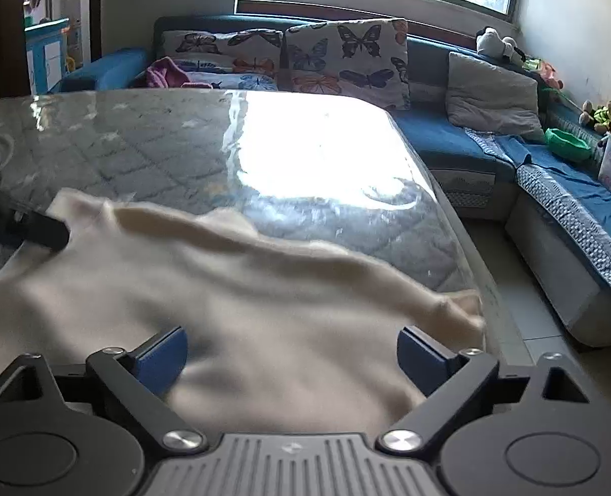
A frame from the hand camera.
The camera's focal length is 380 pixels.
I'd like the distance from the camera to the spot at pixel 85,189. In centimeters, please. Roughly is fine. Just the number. 29
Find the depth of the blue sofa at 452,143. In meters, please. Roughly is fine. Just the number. 1.43
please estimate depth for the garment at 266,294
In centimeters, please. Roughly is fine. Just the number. 19
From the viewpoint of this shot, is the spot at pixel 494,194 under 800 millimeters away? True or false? false
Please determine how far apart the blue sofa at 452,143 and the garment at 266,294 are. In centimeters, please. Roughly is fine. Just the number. 146
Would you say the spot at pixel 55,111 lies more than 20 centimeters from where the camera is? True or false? true
